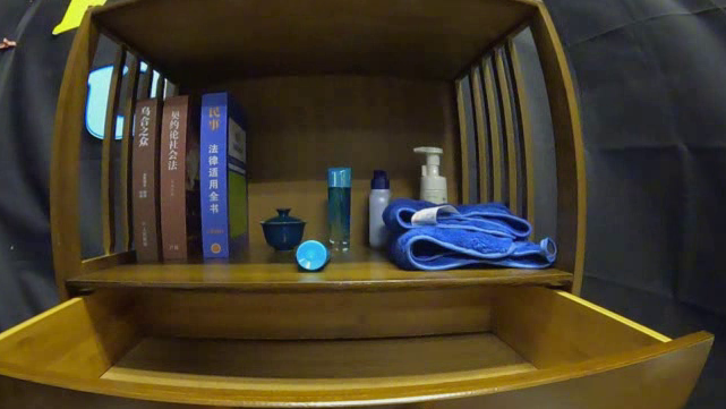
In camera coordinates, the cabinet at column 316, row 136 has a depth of 64.9 centimeters.
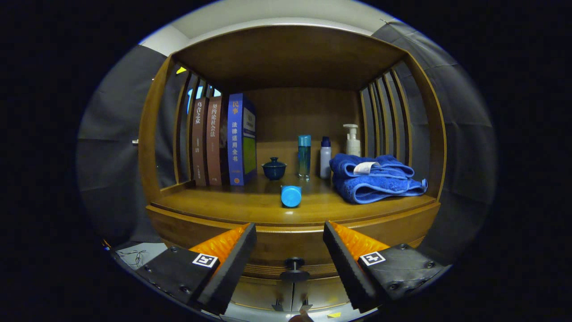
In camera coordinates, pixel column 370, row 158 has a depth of 28.6 centimeters.
